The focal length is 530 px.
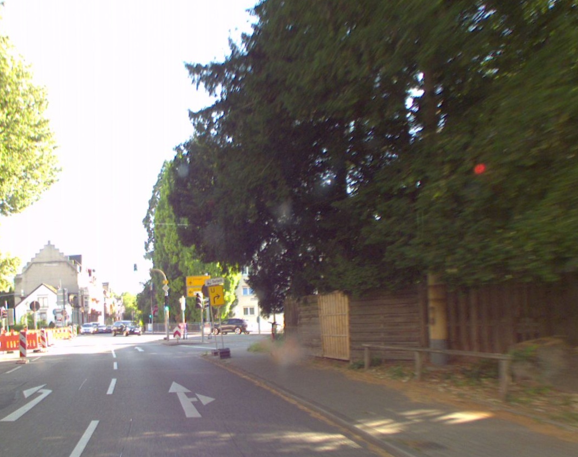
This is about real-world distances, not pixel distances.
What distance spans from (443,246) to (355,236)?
538cm

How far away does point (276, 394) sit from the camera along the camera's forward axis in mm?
9800

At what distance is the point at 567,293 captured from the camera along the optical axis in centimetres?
1152

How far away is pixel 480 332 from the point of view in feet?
39.4

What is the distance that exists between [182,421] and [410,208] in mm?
5672

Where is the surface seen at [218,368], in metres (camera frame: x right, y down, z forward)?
(-1.98, 3.85, 14.62)

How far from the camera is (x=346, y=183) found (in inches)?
452

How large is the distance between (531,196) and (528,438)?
420 cm

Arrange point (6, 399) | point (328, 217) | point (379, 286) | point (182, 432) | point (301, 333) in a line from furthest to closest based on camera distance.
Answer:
point (301, 333)
point (328, 217)
point (379, 286)
point (6, 399)
point (182, 432)

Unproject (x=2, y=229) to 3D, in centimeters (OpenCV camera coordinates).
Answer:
(-1716, -23, 2949)

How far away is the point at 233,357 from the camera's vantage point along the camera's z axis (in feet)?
55.7

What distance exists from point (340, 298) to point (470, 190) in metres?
5.49

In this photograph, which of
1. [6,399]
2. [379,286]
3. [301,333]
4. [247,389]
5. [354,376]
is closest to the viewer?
[6,399]

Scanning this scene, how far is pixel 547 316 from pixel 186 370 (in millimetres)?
8115

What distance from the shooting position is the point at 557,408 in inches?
288

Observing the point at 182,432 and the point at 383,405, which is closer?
the point at 182,432

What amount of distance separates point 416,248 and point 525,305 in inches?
139

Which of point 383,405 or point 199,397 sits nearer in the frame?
point 383,405

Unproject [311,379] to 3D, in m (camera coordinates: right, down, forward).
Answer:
(0.45, 3.08, 11.13)

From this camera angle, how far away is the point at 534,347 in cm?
962

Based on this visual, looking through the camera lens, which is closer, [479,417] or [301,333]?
[479,417]

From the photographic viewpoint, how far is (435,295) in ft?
38.9

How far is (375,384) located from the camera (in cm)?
996
